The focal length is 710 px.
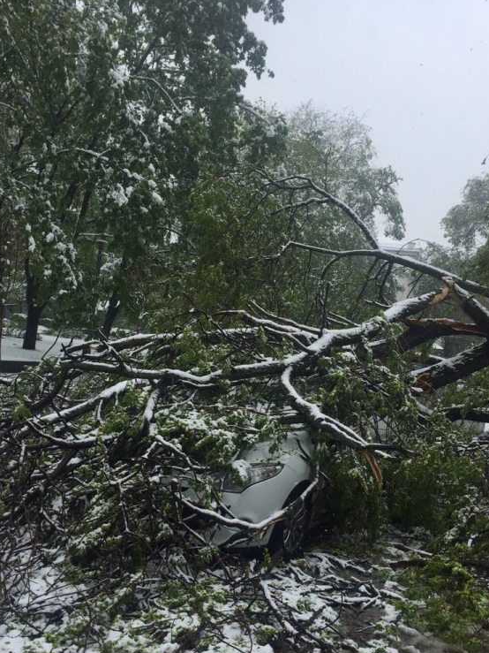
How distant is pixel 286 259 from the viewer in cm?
882

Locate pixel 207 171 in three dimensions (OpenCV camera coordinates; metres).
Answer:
(-0.79, -3.33, 15.52)

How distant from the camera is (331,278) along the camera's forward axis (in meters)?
8.95

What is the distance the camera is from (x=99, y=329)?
615 cm

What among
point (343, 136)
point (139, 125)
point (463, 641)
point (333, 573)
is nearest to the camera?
point (463, 641)

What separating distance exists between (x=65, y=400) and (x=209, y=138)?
492 inches

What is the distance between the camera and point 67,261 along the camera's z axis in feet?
48.1

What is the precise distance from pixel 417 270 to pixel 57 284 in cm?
882

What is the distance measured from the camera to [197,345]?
562cm

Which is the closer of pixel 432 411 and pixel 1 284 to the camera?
pixel 432 411

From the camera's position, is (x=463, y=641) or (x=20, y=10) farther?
(x=20, y=10)

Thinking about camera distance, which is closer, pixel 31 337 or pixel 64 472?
pixel 64 472

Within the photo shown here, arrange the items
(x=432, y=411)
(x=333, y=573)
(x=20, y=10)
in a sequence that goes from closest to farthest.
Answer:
(x=333, y=573) < (x=432, y=411) < (x=20, y=10)

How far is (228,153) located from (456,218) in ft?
74.8

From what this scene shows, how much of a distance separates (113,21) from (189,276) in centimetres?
967

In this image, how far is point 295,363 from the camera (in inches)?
221

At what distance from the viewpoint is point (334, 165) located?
2878 cm

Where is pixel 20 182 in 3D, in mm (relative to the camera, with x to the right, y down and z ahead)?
(-4503, -2887, 14555)

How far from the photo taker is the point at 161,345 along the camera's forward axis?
20.2 ft

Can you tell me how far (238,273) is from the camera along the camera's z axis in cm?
817

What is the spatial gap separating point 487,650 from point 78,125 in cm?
1520

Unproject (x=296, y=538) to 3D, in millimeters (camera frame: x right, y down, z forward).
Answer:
(397, 1629, 5361)

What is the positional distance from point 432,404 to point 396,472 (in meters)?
1.25
